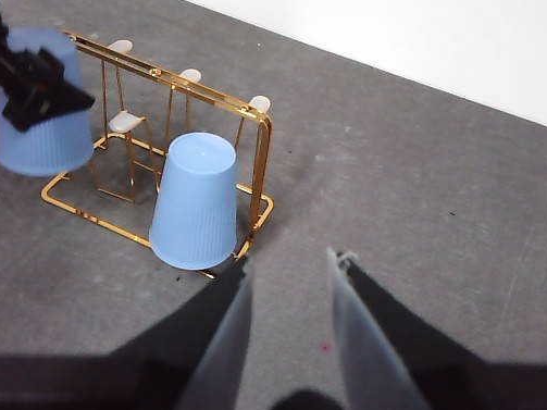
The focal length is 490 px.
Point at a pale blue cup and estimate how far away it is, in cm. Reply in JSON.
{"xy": [194, 224], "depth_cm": 41.1}
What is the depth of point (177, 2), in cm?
86.3
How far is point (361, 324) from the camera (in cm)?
9.9
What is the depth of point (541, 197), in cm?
66.9
